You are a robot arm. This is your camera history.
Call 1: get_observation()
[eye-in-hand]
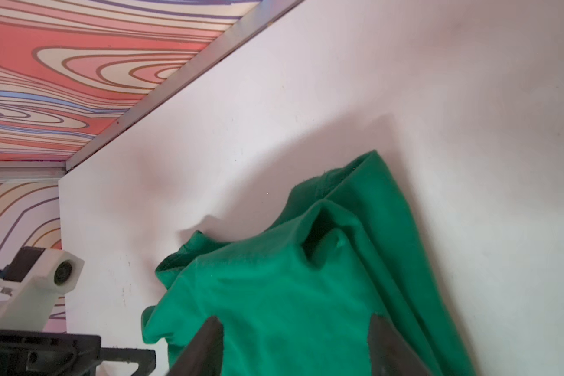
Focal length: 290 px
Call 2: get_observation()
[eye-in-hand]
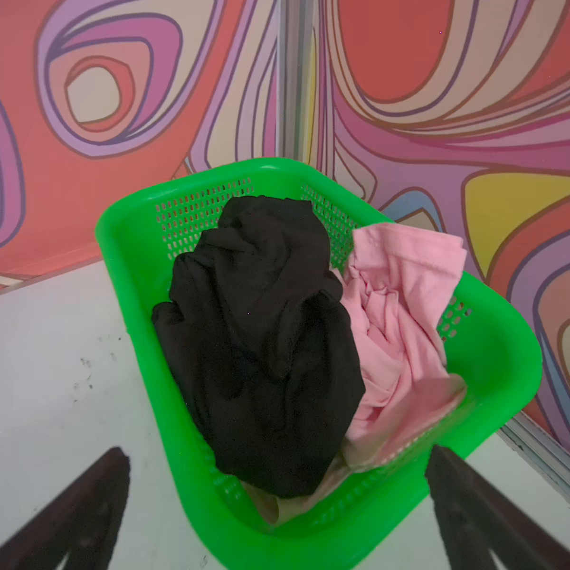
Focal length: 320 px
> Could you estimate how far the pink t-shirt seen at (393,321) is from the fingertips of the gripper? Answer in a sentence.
That's about 24.4 centimetres.
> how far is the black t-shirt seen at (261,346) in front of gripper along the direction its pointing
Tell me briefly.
14.3 centimetres forward.
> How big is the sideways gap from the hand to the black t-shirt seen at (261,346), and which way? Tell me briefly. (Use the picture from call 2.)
Looks like 0.8 centimetres to the left.
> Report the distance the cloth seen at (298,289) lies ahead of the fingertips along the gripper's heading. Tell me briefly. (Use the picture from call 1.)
Looks like 4.9 centimetres.
